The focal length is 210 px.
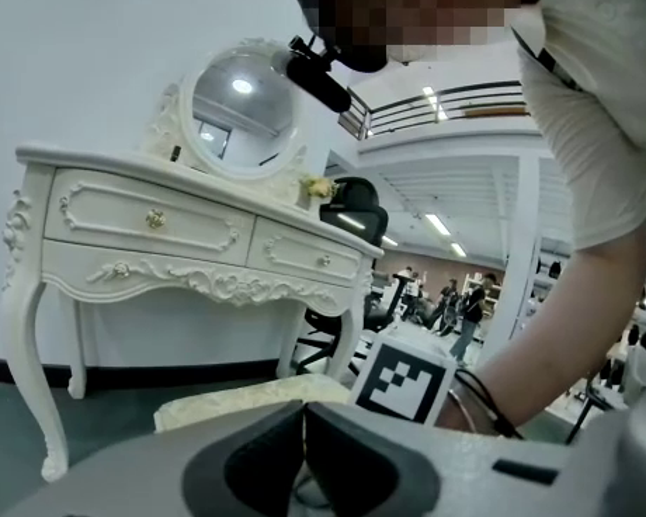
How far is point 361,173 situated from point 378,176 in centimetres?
35.0

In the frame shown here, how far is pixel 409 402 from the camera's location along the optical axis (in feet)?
0.394

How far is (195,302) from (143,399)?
455mm

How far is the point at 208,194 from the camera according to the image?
0.370 metres

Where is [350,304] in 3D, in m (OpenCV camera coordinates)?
(0.095, 0.154, 0.703)

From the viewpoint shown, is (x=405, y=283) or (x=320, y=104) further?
(x=405, y=283)

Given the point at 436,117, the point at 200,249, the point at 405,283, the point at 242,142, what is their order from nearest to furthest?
the point at 200,249, the point at 242,142, the point at 405,283, the point at 436,117

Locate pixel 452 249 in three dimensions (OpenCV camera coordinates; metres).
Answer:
(3.460, -0.332, 5.260)

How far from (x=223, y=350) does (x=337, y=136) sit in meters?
3.376

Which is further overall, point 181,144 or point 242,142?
point 242,142

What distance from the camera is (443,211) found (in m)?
4.332

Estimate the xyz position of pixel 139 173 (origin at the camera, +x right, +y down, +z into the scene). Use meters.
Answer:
(-0.295, -0.154, 0.274)

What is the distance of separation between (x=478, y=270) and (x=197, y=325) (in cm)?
628.7

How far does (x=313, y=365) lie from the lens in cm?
121.6

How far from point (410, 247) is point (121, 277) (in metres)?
6.297

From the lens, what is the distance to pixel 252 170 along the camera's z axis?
2.665 feet

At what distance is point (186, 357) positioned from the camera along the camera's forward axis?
0.721m

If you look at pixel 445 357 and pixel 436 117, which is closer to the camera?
pixel 445 357

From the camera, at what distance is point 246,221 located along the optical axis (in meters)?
0.447

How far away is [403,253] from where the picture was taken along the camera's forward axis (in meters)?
6.047

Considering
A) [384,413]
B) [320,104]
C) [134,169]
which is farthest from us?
[320,104]

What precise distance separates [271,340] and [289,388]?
2.419ft

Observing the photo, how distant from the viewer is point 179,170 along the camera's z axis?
0.320m
